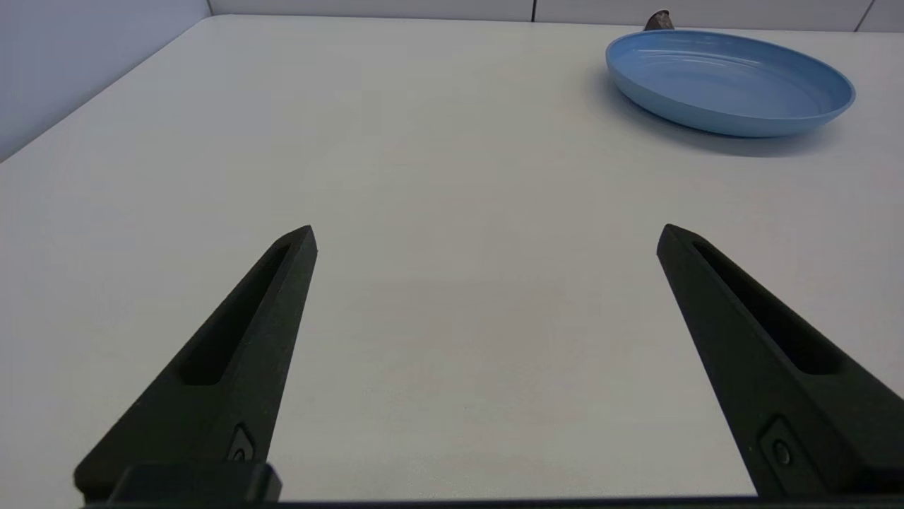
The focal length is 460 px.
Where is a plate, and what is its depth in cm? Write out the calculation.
Pixel: (727, 124)
Edges: (607, 47), (835, 117)
Size in pixels = √((835 - 607)² + (117 - 47)²) = 239 px
Actual size ≈ 18.8 cm
Depth = focal length · actual size / size in pixels = 460 · 18.8 / 239 = 36.2 cm
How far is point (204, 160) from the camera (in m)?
0.312
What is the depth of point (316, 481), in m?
0.158
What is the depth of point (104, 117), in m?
0.356
